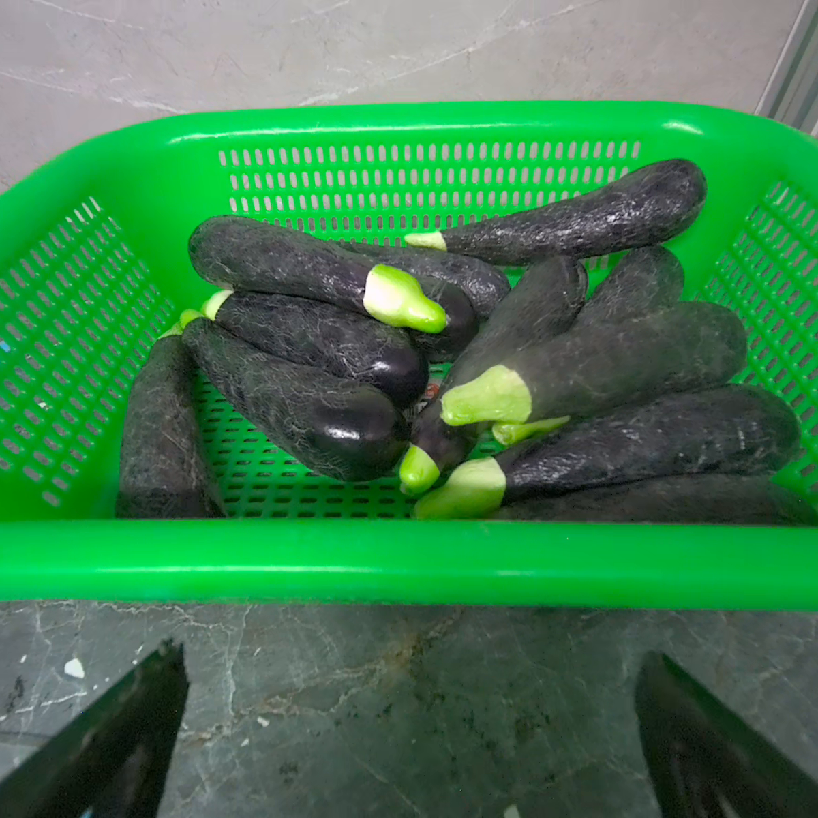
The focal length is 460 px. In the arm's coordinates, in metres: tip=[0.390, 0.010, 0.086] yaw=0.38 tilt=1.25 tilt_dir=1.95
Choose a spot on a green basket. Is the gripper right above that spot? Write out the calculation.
Green basket: pixel (422, 567)
Going straight down, the gripper lands at: (421, 754)
Error right in the image ≈ 0.001 m
Error up in the image ≈ 0.011 m
Image right, in the arm's axes = (cos(yaw), sin(yaw)) = (cos(0.38), sin(0.38)) = (0.929, 0.371)
Image up, in the arm's axes = (-sin(yaw), cos(yaw)) = (-0.371, 0.929)
Move = error right · image right + error up · image up = 0.001 · (0.929, 0.371) + 0.011 · (-0.371, 0.929) = (-0.003, 0.011) m
New position = tip + move = (0.390, 0.010) + (-0.003, 0.011) = (0.387, 0.021) m
Length of the move = √((-0.003)² + 0.011²) = 0.011 m
Lined up (within 0.02 m)? 0.011 < 0.02, so yes
